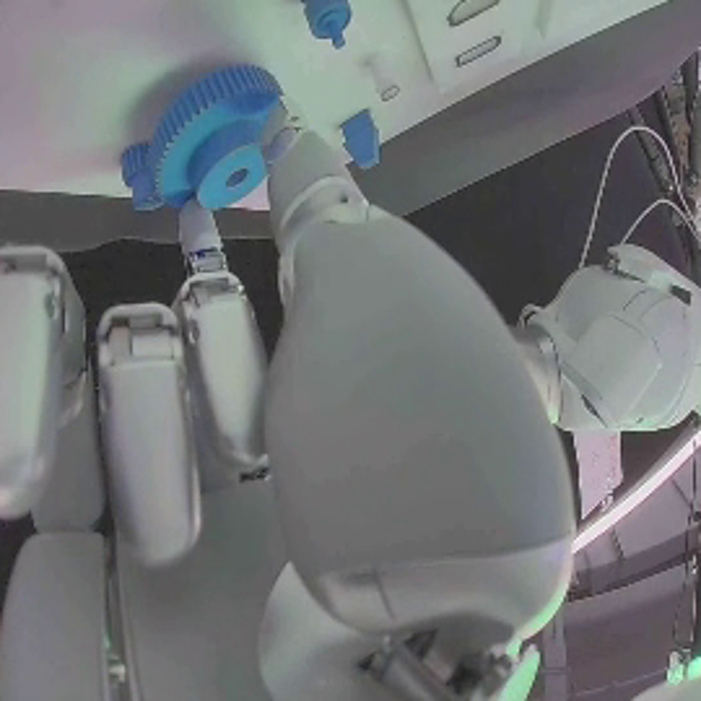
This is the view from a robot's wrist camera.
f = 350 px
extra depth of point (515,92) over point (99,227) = 49 mm
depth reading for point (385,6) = 103 mm
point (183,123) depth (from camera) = 93 mm
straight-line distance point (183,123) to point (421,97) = 154 mm
